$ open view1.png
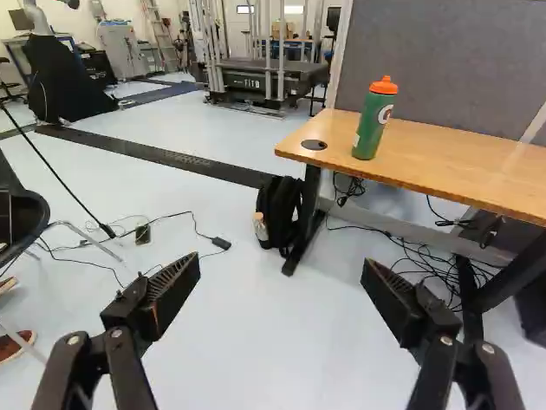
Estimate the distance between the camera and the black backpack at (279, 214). ~1.08 m
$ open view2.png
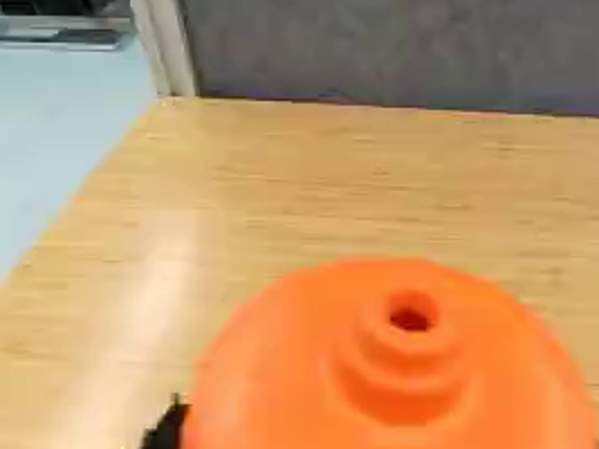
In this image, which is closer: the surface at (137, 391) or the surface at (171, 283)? The surface at (137, 391)
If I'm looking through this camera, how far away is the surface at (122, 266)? ~0.40 m
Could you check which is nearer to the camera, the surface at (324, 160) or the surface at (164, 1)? The surface at (324, 160)
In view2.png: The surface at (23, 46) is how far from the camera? ~2.63 m
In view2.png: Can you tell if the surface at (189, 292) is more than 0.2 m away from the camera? Yes
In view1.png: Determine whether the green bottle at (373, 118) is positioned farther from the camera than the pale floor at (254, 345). No
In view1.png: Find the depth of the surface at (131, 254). ~1.19 m
